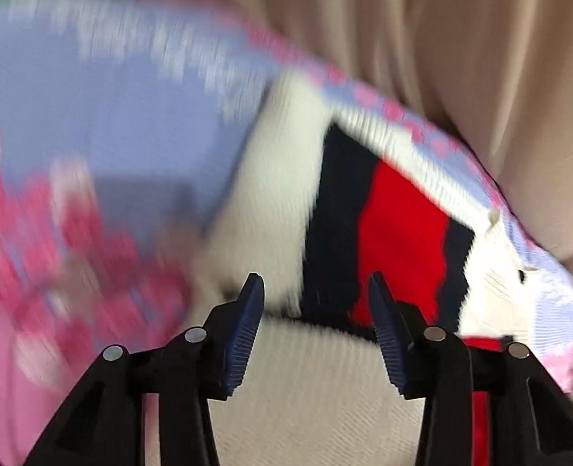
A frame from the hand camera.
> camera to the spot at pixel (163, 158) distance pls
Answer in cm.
roughly 19.2 centimetres
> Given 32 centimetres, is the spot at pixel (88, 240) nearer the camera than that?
yes
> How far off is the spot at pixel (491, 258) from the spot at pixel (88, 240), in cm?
roughly 41.3 centimetres
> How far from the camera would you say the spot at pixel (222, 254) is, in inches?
roughly 7.1 inches
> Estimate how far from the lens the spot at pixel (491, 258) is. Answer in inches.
roughly 12.0 inches
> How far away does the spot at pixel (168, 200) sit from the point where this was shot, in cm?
roughly 18.8 centimetres
